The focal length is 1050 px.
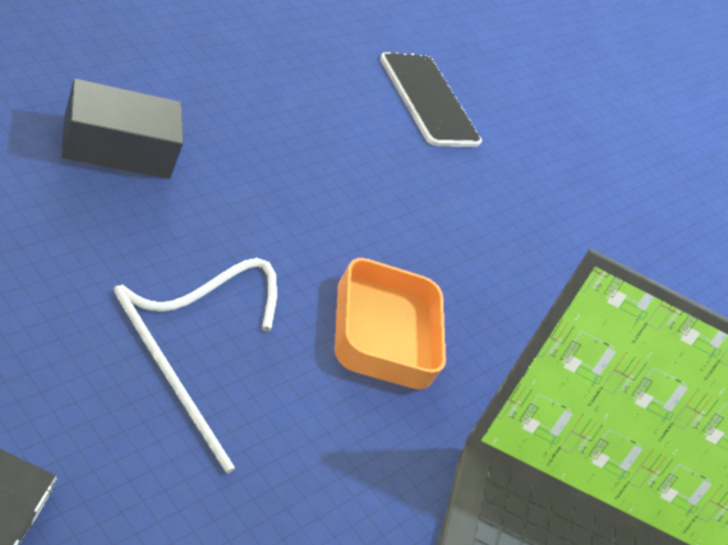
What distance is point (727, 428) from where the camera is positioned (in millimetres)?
814

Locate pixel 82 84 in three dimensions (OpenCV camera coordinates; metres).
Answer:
(-0.242, -0.161, 0.900)

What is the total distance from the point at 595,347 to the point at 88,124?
449mm

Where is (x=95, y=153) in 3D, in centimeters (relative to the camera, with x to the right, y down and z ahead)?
(-23.0, -10.2, 89.6)

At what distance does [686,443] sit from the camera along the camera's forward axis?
2.699 ft

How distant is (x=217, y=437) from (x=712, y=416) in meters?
0.377

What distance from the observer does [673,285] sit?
1129 millimetres

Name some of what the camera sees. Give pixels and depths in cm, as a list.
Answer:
- phone [431, 100]: 116.7 cm
- tray [390, 324]: 91.5 cm
- box [121, 129]: 88.3 cm

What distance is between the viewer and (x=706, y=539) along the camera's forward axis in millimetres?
853

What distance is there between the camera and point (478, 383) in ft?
2.999

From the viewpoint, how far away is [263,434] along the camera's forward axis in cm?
78.8

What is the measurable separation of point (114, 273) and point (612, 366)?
39.6 cm

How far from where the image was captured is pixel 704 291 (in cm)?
114.3

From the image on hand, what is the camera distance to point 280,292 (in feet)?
2.927

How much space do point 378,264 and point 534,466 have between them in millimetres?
220
